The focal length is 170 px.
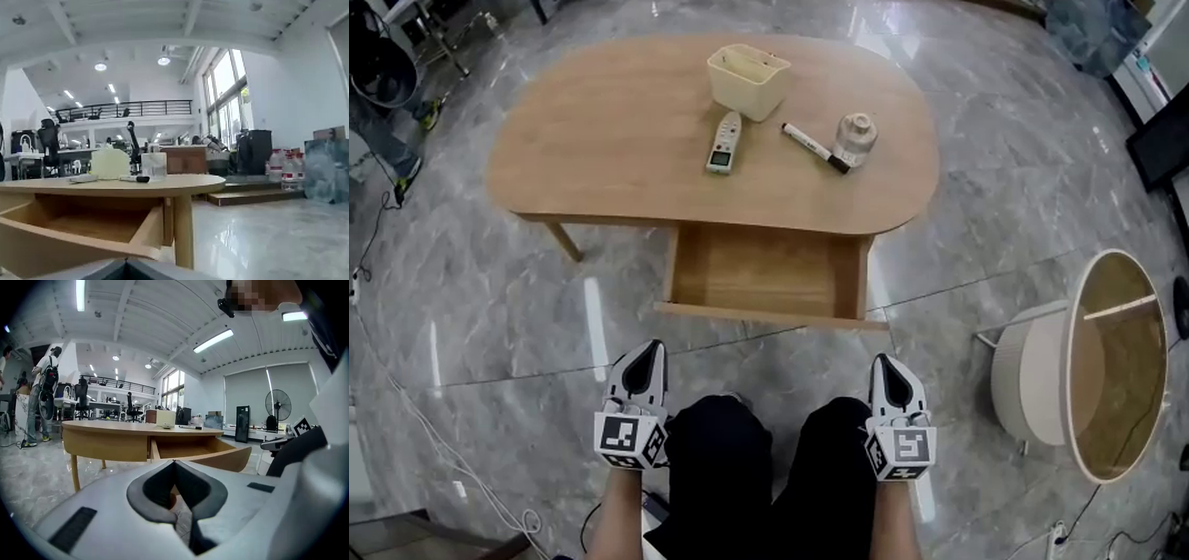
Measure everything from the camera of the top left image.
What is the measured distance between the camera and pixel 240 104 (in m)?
5.57

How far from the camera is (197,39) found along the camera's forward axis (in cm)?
297.5

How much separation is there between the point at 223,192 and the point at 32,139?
3.36 m

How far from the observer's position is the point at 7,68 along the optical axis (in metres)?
2.21

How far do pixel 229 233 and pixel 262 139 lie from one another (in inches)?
105.53

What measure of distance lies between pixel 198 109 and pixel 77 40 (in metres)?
5.33

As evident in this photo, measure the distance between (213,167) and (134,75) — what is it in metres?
5.22

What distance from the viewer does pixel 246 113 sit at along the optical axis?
17.710 ft

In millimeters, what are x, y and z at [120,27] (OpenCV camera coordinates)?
(-819, -2025, 2687)

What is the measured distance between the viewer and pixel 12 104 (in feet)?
7.87

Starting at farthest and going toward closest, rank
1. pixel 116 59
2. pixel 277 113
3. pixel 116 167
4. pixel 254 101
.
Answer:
1. pixel 116 59
2. pixel 254 101
3. pixel 277 113
4. pixel 116 167

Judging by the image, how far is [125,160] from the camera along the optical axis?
1.873ft

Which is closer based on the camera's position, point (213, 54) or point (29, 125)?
point (29, 125)

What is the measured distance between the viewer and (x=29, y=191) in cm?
31.7

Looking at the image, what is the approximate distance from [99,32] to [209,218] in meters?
3.31

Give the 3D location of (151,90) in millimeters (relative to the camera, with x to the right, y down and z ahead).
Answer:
(-843, -1977, 6707)

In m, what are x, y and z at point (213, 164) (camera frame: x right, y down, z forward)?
(0.708, 0.428, 3.044)

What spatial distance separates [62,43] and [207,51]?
5.58m

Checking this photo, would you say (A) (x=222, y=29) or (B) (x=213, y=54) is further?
(B) (x=213, y=54)

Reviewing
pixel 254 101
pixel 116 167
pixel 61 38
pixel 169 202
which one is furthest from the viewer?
pixel 254 101

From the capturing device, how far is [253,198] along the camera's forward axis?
6.857 ft

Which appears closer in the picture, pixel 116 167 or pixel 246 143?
pixel 116 167

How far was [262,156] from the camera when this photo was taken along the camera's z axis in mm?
3307
